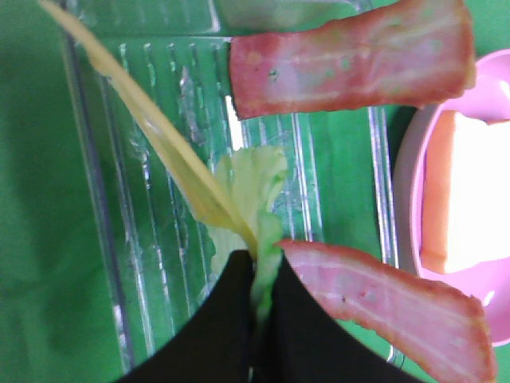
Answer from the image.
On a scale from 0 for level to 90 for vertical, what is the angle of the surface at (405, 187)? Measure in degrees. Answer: Around 76°
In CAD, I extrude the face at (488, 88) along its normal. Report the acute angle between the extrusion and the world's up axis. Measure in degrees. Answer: Around 18°
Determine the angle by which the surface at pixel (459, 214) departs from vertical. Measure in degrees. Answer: Around 84°
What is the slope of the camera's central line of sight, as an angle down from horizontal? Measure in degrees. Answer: Around 61°
